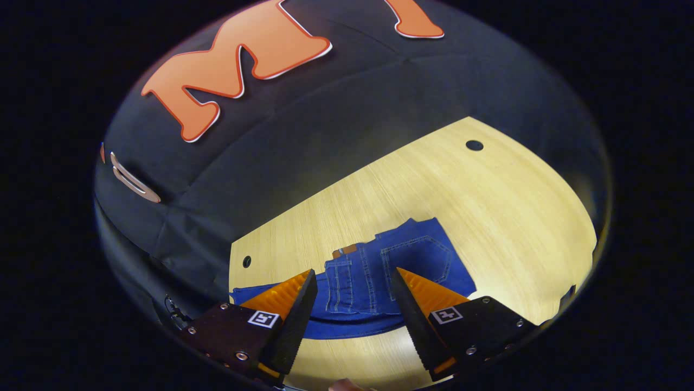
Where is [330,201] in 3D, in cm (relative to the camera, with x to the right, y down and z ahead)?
(-5.2, 0.6, 50.2)

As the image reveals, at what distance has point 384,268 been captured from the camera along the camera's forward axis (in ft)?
0.936

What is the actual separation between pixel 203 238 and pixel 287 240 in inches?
13.17

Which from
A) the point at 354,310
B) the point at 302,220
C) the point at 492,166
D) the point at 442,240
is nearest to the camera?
the point at 354,310

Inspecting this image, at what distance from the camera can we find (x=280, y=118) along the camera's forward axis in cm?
28.6

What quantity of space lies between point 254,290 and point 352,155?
0.517m

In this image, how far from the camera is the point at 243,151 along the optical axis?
311mm

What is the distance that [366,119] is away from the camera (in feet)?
1.179

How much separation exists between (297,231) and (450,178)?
1.473 ft

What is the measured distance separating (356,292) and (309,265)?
165mm

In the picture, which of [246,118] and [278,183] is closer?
[246,118]

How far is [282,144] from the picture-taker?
33.9 cm

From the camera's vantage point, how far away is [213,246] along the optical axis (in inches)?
19.32

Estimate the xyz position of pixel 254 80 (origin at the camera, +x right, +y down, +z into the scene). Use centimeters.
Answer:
(-16.2, -23.4, 19.6)

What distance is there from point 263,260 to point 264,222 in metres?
0.150

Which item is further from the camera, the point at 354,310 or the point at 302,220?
the point at 302,220

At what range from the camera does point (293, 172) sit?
0.419 meters

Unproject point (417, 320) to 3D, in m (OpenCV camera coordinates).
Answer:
(0.039, 0.077, 0.070)

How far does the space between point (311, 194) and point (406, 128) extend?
355mm

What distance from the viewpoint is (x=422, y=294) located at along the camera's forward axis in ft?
0.304

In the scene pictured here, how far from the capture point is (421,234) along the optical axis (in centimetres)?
31.3

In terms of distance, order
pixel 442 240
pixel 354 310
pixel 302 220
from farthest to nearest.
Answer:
pixel 302 220
pixel 442 240
pixel 354 310

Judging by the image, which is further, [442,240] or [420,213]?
[420,213]
